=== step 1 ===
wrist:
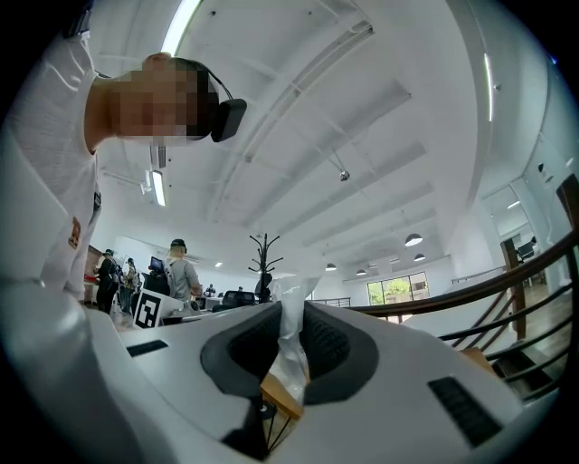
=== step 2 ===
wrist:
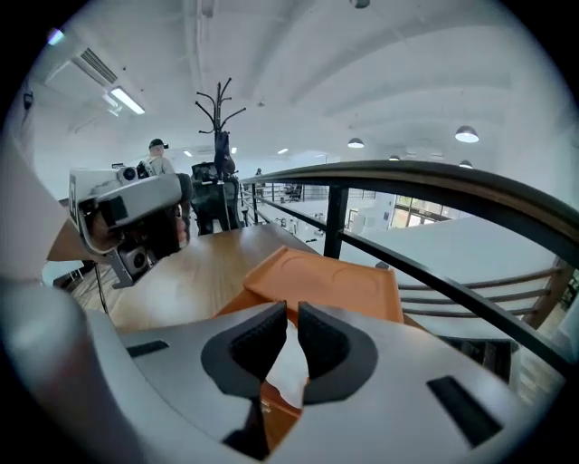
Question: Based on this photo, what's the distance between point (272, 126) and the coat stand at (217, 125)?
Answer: I'd say 491 centimetres.

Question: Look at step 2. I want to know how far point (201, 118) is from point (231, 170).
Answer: Around 493 centimetres.

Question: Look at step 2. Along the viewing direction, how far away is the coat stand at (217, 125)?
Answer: The camera is 84 centimetres from the coat stand at (217, 125).

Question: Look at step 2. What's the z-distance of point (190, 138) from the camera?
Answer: About 375 centimetres from the camera.

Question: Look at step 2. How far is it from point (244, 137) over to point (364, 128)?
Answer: About 524 centimetres apart.

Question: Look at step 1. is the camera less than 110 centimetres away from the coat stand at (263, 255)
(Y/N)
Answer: N

